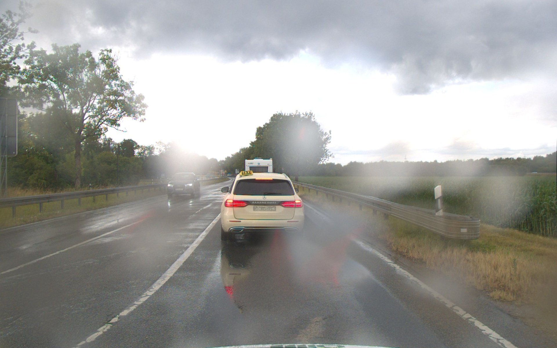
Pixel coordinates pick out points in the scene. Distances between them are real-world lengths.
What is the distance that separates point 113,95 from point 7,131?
35.6ft

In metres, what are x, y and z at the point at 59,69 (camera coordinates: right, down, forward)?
(-16.78, -7.25, 35.13)

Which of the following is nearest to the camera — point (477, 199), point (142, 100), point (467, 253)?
point (467, 253)

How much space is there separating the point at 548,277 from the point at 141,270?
586 cm

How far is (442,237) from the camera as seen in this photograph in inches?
364

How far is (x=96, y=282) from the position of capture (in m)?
6.64

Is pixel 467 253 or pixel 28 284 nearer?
pixel 28 284

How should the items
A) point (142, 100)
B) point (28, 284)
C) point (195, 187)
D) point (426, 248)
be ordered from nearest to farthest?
point (28, 284) → point (426, 248) → point (195, 187) → point (142, 100)

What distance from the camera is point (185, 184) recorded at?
3259 cm

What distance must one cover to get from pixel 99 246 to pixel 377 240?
6013 mm

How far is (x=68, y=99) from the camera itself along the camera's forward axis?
106ft

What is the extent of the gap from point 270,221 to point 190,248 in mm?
1680

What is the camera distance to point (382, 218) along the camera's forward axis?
13461 millimetres

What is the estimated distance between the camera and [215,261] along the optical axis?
357 inches

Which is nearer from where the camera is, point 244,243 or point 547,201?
point 244,243

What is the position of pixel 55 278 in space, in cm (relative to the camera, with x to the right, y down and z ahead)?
(-333, 150, 685)

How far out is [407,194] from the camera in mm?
34154

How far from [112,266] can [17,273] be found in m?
1.39

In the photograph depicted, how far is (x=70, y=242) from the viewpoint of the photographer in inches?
416

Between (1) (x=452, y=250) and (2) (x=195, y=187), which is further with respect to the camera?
(2) (x=195, y=187)

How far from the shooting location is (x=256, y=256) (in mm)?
8539

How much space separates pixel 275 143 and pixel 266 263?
66842 mm

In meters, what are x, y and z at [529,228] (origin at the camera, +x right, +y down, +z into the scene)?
(9.84, 2.18, 18.71)
